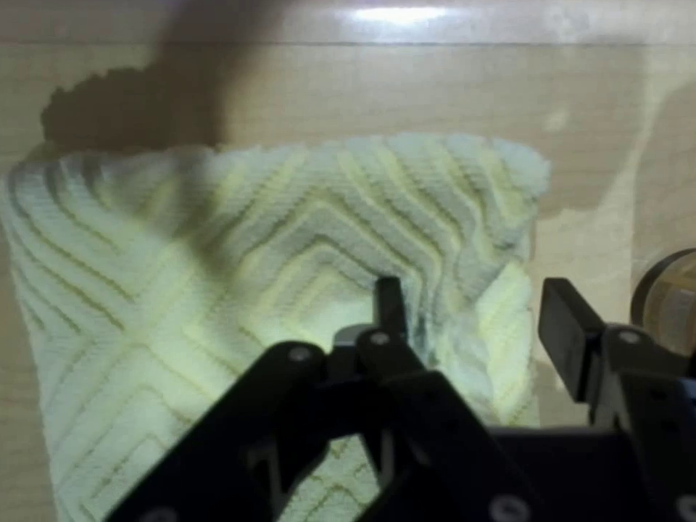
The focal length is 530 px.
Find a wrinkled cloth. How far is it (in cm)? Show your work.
Pixel: (154, 311)
Edges: (31, 346), (531, 249)
Size in the image = sqrt((531 - 31)^2 + (346 - 249)^2) = 509 px
True size ≈ 15.6 cm
Depth = focal length * true size / size in the image = 530 * 15.6 / 509 = 16.2 cm
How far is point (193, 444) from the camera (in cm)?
9.0
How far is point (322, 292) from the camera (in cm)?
16.2
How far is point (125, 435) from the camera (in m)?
0.161
